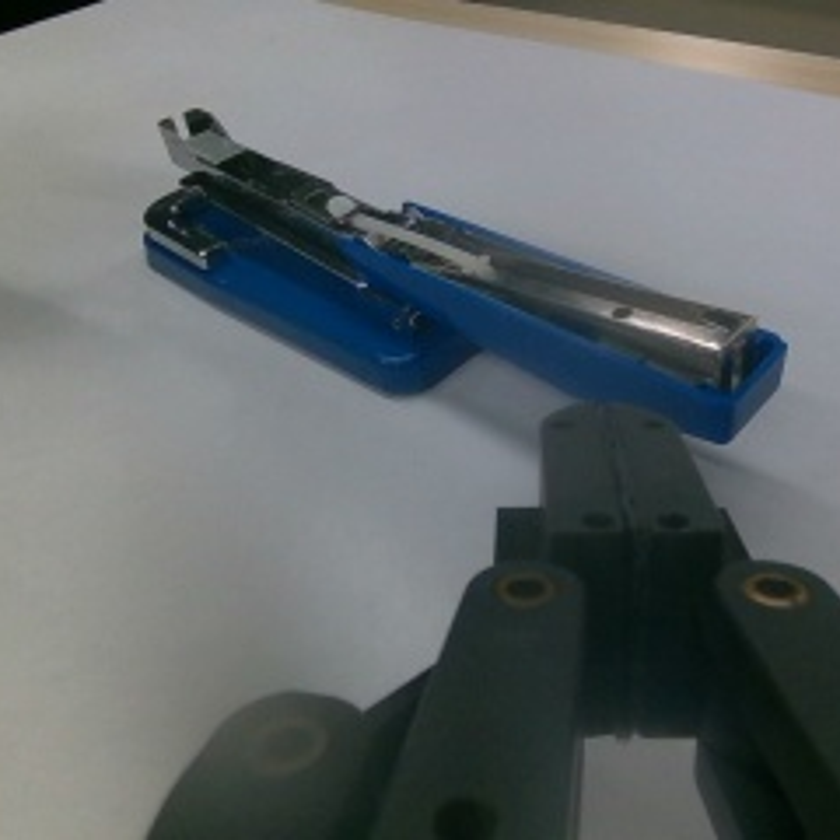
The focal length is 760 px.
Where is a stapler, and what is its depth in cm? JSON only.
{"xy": [393, 288], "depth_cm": 19.3}
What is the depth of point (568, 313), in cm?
16.2
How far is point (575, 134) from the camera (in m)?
0.30
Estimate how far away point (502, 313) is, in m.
0.17
